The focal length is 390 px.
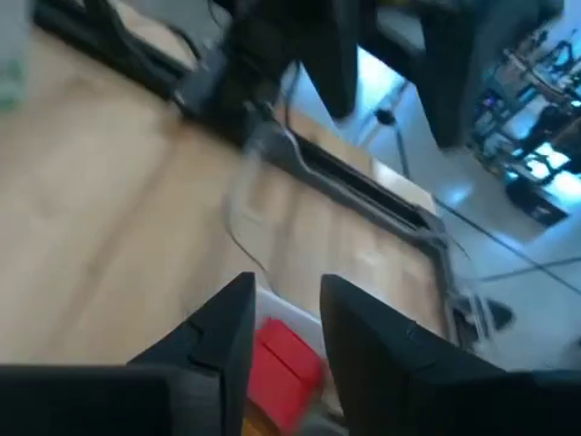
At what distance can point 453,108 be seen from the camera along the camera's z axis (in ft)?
0.652

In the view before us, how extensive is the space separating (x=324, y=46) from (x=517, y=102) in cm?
470.2

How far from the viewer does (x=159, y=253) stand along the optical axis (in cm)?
33.2

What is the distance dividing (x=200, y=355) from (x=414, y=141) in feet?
12.531

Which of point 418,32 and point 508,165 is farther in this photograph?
point 508,165

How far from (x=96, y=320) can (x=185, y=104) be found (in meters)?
0.279

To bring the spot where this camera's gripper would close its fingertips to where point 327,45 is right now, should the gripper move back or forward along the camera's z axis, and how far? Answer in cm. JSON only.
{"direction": "forward", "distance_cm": 6.1}

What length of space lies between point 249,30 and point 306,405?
36.4 centimetres

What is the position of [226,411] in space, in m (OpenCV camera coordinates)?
(-0.011, 0.032, 0.065)

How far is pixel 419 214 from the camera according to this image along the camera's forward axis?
611 mm

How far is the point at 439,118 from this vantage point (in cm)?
20.5

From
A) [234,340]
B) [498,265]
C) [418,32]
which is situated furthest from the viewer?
[498,265]

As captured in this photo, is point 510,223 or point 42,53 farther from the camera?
point 510,223

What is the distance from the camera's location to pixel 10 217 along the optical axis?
0.276 m

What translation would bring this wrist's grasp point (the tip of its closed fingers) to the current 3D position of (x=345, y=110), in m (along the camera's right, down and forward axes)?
(0.021, -0.064, 0.057)

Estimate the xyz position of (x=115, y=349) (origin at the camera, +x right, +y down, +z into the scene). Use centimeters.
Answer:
(-12.2, 9.1, 26.2)

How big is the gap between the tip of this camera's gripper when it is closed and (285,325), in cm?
15.0

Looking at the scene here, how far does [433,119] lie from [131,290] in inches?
9.49

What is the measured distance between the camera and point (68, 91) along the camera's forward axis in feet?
1.289

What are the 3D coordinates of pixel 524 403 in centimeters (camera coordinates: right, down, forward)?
(2.1, 1.7, 3.7)

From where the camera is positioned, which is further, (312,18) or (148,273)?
(148,273)

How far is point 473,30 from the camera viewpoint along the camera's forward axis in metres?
0.197

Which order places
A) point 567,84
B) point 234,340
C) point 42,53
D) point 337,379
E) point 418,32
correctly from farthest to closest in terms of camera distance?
point 567,84 → point 42,53 → point 418,32 → point 337,379 → point 234,340

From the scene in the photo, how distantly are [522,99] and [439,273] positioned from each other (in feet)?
14.168

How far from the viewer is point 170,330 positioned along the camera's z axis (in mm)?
294

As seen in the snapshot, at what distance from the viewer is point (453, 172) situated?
3668 mm

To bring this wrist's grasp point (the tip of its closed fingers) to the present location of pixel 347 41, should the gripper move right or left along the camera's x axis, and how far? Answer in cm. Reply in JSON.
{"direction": "right", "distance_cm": 2.2}
